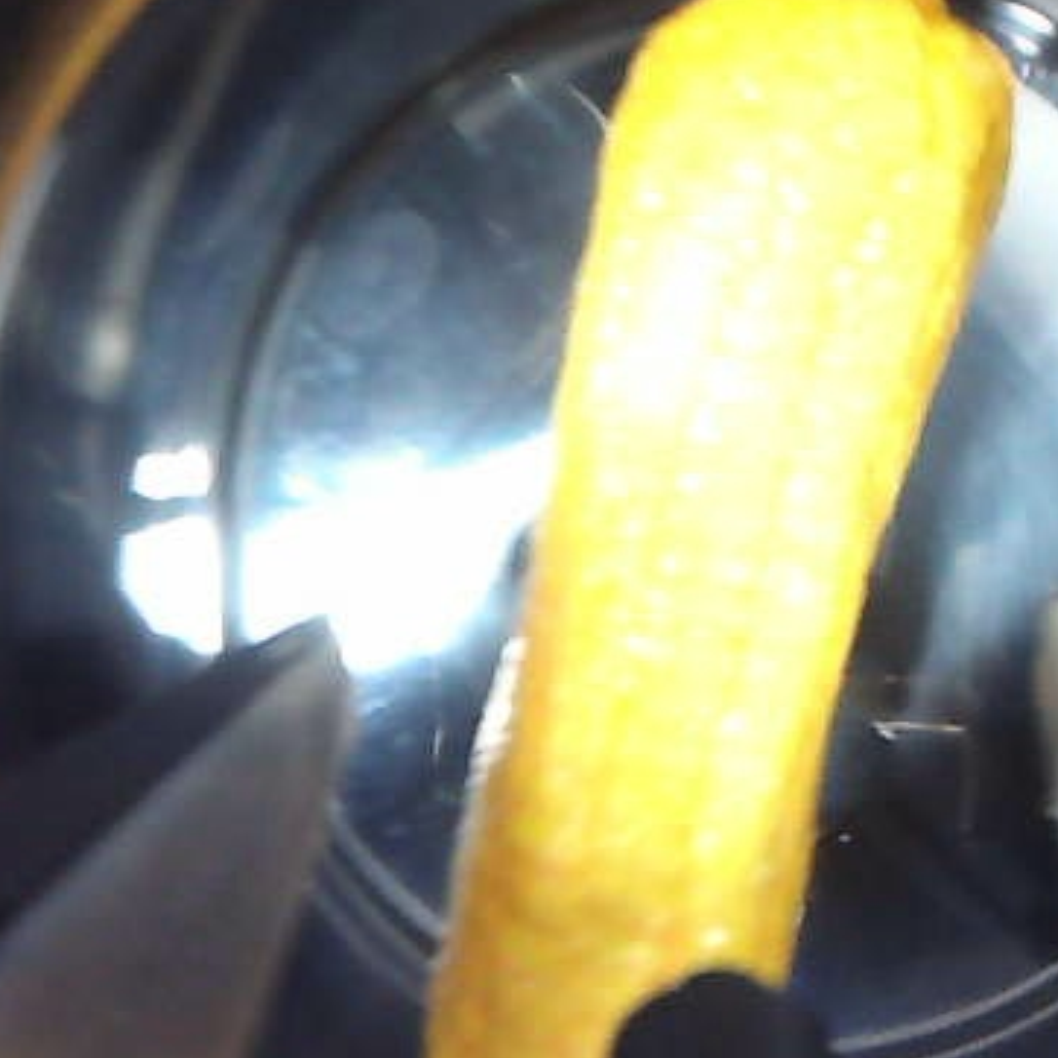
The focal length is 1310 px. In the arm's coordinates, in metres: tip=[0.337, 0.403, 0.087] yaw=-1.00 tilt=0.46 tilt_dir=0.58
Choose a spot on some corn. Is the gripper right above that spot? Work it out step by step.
Corn: at (749, 472)
Going straight down, the gripper lands at: (697, 630)
Gap right in the image ≈ 0.004 m
Gap up in the image ≈ 0.016 m
Image right, in the arm's axes = (cos(yaw), sin(yaw)) = (cos(-1.00), sin(-1.00)) = (0.540, -0.841)
Image up, in the arm's axes = (-sin(yaw), cos(yaw)) = (0.841, 0.540)
Move = gap right × image right + gap up × image up = 0.004 × (0.540, -0.841) + 0.016 × (0.841, 0.540) = (0.016, 0.005) m
Target = tip + move = (0.337, 0.403) + (0.016, 0.005) = (0.353, 0.408) m
Length of the move = √(0.016² + 0.005²) = 0.017 m
Lined up (within 0.02 m)? 0.017 < 0.02, so yes
